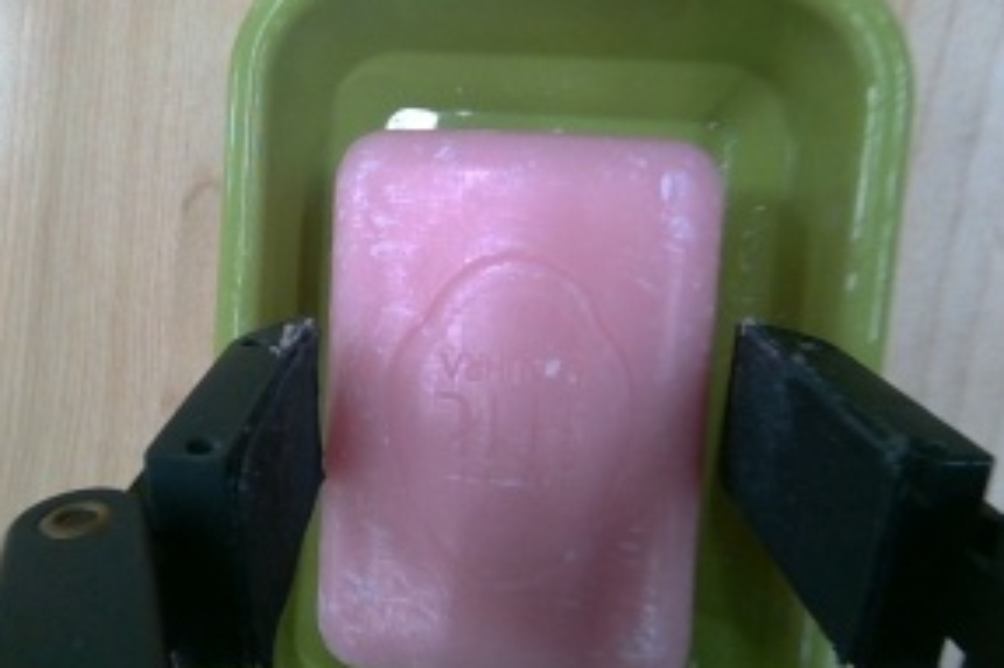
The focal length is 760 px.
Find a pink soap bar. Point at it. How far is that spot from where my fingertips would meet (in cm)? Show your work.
Where the fingertips would meet: pixel (515, 381), depth ≈ 11.2 cm
Pink soap bar: pixel (526, 243), depth ≈ 8.1 cm
Ahead = object depth - fingertip depth = 8.1 - 11.2 = -3.1 cm
Right of the fingertips ≈ -0.2 cm
Down from the fingertips ≈ -1.5 cm
Total distance = sqrt(ahead^2 + right^2 + down^2) = sqrt((-3.1)^2 + (-0.2)^2 + (-1.5)^2) = 3.4 cm
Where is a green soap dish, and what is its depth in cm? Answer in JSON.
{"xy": [722, 47], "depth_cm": 10.7}
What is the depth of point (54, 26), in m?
0.146
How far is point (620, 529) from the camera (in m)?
0.080
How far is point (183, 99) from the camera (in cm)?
14.3
